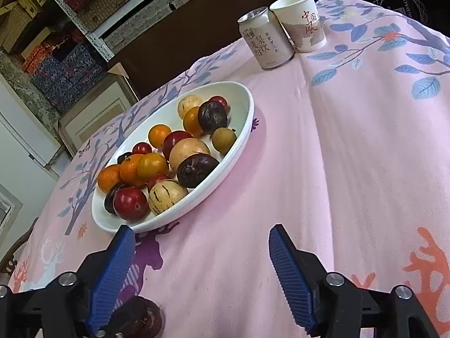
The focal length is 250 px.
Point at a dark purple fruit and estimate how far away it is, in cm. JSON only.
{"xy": [211, 116], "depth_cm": 29.8}
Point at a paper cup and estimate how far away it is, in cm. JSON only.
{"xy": [296, 10], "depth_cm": 29.0}
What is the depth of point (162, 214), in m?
0.218
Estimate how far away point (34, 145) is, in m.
1.337
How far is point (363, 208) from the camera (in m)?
0.146
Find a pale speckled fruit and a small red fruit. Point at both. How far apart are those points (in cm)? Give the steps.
Pale speckled fruit: pixel (165, 193), depth ~ 23.0 cm
Small red fruit: pixel (131, 206), depth ~ 26.8 cm
Offset across the image ~ 4.8 cm
Depth offset = 26.8 - 23.0 = 3.8 cm
Straight-line distance = sqrt(offset across the image**2 + depth offset**2) = sqrt(4.8**2 + 3.8**2) = 6.1 cm
